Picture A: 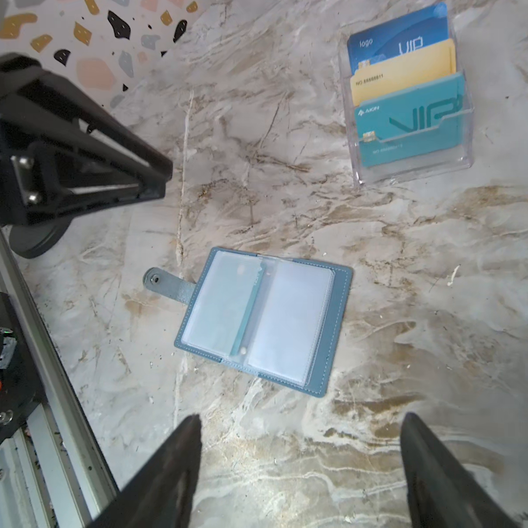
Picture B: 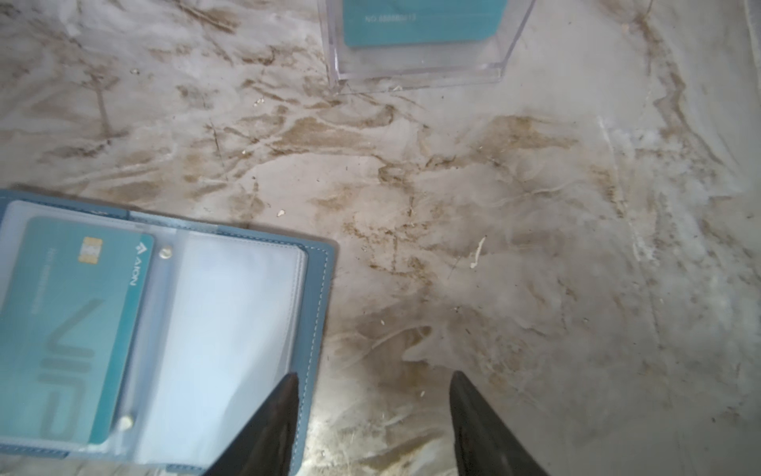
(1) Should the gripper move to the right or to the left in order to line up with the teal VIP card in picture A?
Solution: right
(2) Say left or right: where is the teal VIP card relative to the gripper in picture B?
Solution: left
